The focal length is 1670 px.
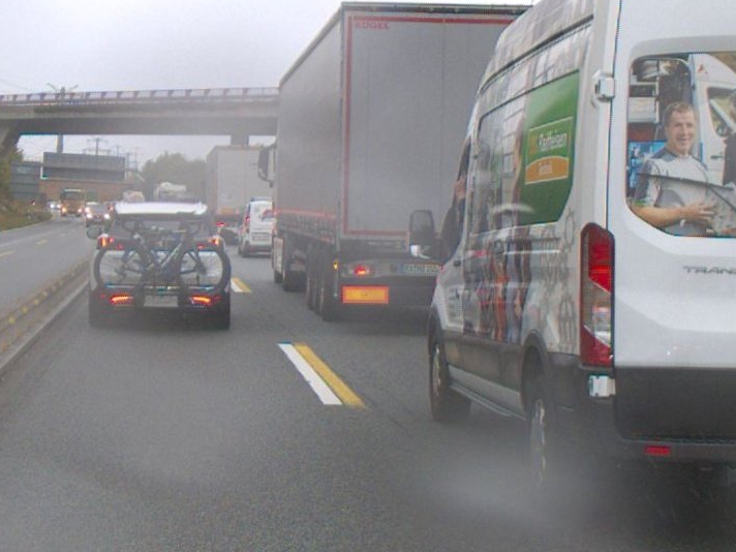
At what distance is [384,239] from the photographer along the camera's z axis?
20.8 metres

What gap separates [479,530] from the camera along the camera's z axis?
8.15 meters

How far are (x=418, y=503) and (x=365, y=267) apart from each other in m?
12.0

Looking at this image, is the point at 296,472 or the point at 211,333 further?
the point at 211,333

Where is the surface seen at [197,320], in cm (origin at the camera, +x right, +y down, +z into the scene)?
(-202, 51, 1981)

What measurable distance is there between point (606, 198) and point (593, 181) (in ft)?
0.64

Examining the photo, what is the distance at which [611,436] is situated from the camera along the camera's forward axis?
7.63 meters

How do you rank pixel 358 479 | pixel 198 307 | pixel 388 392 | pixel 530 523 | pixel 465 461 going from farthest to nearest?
pixel 198 307 > pixel 388 392 > pixel 465 461 > pixel 358 479 > pixel 530 523

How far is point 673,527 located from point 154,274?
1282 centimetres

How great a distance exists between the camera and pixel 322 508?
881cm

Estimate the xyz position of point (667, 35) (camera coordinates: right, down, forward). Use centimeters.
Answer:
(137, -105, 776)

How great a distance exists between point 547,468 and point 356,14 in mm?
12439

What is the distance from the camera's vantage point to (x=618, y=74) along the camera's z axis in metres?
7.77

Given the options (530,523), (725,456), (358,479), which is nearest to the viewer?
(725,456)

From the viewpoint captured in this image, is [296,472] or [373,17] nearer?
[296,472]

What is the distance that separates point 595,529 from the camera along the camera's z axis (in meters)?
7.68

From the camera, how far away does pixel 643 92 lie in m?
7.75

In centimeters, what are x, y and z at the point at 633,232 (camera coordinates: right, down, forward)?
(119, -19, 769)

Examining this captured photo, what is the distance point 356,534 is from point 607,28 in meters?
2.60

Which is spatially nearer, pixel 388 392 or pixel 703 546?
pixel 703 546

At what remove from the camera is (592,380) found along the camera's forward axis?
787 centimetres

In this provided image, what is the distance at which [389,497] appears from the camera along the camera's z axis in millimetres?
9119

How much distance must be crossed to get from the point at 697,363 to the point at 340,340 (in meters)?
13.1
